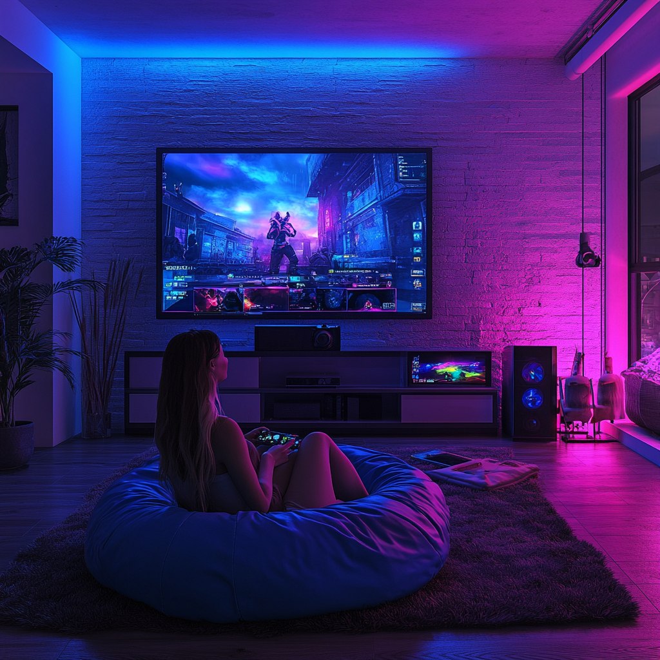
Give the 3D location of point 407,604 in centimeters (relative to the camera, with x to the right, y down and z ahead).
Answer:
(24, 84, 188)

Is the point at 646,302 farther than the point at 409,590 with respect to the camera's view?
Yes

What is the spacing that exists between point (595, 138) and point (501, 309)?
1.60m

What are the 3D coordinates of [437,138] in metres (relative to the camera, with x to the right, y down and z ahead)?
(0.89, -1.59, 5.07)

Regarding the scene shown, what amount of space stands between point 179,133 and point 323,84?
1.25 metres

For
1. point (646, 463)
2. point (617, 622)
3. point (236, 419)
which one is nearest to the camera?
point (617, 622)

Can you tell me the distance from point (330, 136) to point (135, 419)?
276cm

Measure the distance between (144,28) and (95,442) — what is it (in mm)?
3072

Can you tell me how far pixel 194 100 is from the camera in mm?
5039

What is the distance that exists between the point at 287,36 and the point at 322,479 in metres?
3.68

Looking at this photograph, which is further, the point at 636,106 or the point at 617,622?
the point at 636,106

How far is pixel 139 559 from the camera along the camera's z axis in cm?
183

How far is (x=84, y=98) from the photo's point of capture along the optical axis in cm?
502

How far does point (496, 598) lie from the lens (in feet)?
6.32

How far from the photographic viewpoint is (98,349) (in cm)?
493

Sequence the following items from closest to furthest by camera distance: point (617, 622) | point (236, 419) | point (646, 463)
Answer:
point (617, 622), point (646, 463), point (236, 419)

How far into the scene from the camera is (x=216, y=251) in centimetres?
498

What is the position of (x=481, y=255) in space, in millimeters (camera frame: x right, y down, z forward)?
(1258, -620, 5098)

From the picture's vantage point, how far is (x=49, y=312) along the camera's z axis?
14.6 ft

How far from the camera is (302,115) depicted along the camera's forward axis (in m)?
5.05

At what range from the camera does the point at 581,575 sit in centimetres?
211

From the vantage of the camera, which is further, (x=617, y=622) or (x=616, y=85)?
(x=616, y=85)

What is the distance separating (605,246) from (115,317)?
408 cm
